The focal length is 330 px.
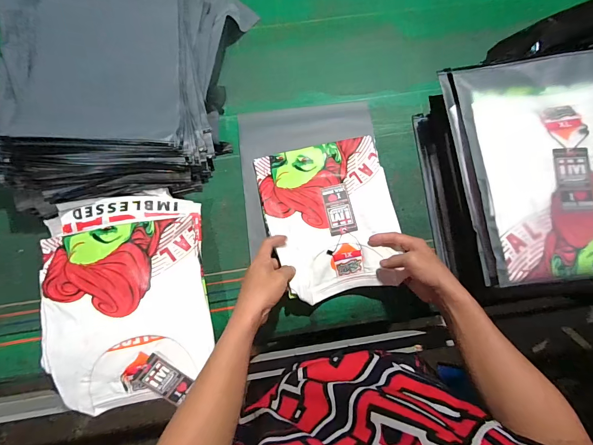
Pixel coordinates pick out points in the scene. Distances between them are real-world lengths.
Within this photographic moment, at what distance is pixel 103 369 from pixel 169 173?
323 millimetres

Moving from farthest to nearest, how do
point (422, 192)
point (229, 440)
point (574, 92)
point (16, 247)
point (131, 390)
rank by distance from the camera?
point (16, 247) > point (422, 192) > point (131, 390) > point (574, 92) > point (229, 440)

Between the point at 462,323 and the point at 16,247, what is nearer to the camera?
the point at 462,323

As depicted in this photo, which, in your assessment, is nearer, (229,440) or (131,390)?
(229,440)

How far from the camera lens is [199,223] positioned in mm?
609

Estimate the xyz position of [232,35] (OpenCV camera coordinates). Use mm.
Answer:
(-124, -371, 668)

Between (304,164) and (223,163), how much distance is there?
158 mm

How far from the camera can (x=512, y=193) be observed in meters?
0.445

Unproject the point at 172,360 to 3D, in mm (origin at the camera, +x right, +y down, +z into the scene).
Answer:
(-187, 208, 516)

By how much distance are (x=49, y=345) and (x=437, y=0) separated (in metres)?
0.977

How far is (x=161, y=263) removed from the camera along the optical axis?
53.7cm

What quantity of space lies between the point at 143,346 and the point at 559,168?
2.140ft

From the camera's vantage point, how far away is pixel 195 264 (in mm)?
547

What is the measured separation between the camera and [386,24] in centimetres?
68.8

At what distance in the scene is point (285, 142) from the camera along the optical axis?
0.649m

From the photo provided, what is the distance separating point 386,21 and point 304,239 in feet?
1.631

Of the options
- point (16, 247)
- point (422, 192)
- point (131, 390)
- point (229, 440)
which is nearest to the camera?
point (229, 440)

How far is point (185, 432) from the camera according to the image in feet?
1.258

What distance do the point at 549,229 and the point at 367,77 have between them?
1.449 feet

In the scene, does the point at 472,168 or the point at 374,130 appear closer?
the point at 472,168

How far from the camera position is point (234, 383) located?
1.401ft

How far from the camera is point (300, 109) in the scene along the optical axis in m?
0.670

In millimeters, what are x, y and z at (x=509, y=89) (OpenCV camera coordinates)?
(323, -202, 483)
